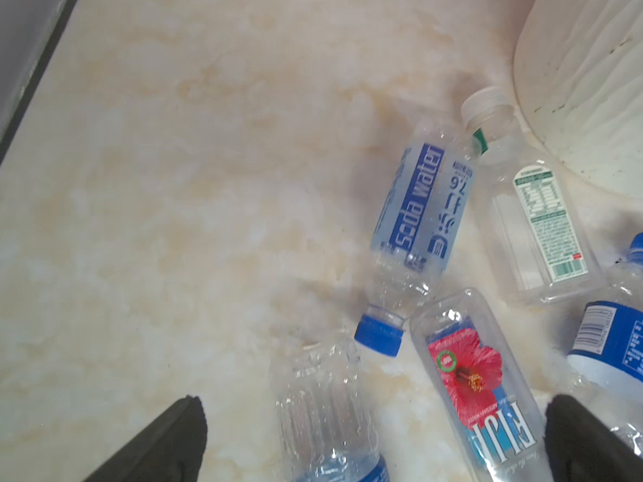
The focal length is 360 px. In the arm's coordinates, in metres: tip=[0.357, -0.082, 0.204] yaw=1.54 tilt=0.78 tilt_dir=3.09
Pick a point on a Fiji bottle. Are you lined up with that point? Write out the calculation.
Fiji bottle: pixel (480, 410)
Going straight down, the gripper lands at: (362, 368)
Offset right in the picture ≈ 0.073 m
Offset up in the picture ≈ -0.021 m
Picture right, in the arm's axes = (cos(yaw), sin(yaw)) = (cos(1.54), sin(1.54)) = (0.031, 1.000)
Picture up, in the arm's axes = (-sin(yaw), cos(yaw)) = (-1.000, 0.031)
Move = offset right * picture right + offset up * picture up = 0.073 * (0.031, 1.000) + (-0.021) * (-1.000, 0.031) = (0.023, 0.072) m
New position = tip + move = (0.357, -0.082) + (0.023, 0.072) = (0.380, -0.010) m
Length of the move = sqrt(0.023^2 + 0.072^2) = 0.076 m
Lined up (within 0.02 m)? 0.076 >= 0.02, so no
